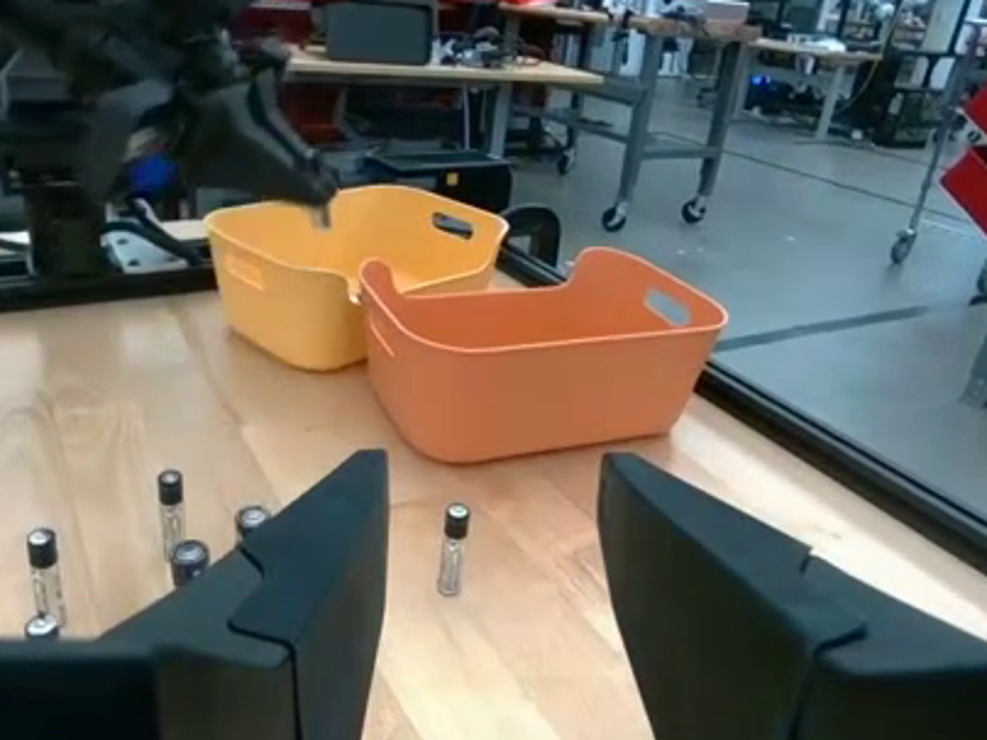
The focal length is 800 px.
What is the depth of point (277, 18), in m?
3.247
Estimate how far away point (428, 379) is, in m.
0.421
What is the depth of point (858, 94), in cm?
559.6
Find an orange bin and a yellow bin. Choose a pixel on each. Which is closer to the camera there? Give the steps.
Orange bin: at (519, 372), depth ≈ 42.0 cm
Yellow bin: at (289, 289), depth ≈ 49.1 cm
Comparison: 42.0 < 49.1
Answer: orange bin
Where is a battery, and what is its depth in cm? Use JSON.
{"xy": [191, 550], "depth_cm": 29.2}
